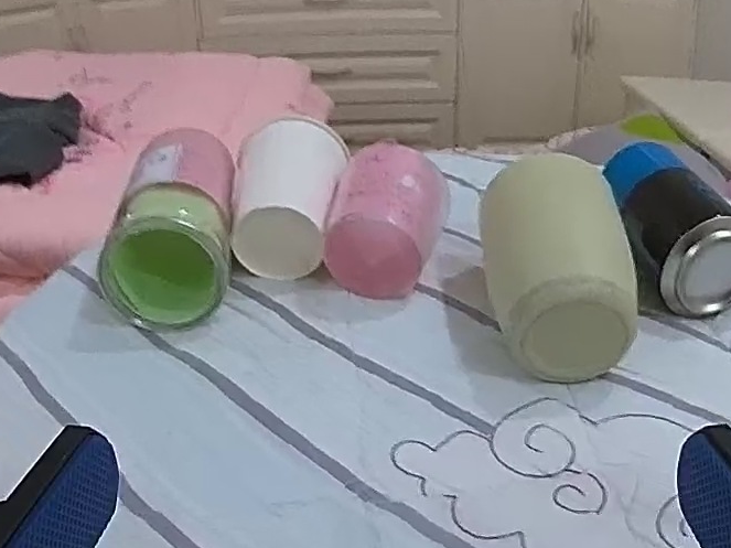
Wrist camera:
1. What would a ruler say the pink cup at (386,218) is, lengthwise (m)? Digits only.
0.089
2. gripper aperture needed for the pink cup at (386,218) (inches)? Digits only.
2.4
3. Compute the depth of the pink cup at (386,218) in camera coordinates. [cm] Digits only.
35.6
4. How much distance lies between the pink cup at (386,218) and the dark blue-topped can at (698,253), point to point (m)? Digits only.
0.168
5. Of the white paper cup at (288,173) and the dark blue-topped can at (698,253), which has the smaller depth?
dark blue-topped can
